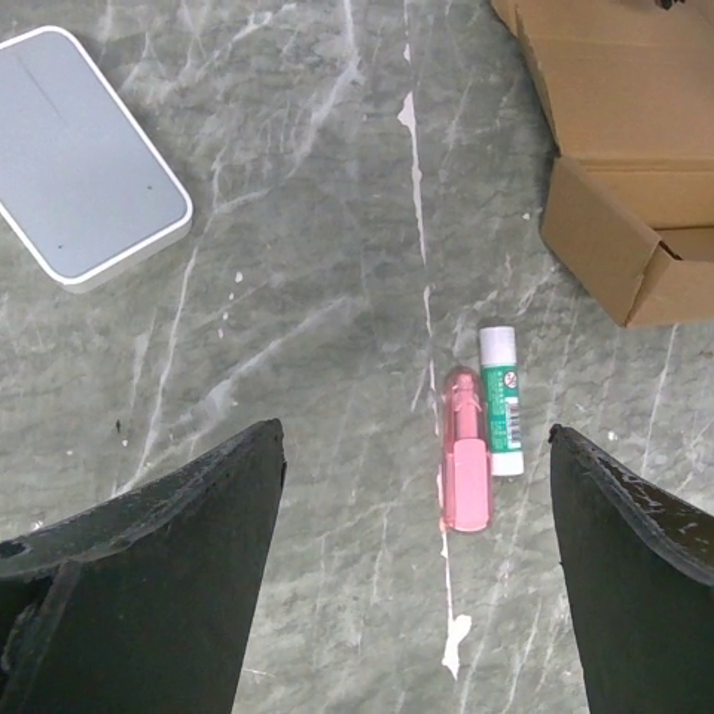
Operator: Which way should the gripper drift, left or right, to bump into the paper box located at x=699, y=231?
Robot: right
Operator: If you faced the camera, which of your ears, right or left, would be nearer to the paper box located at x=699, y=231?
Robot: left
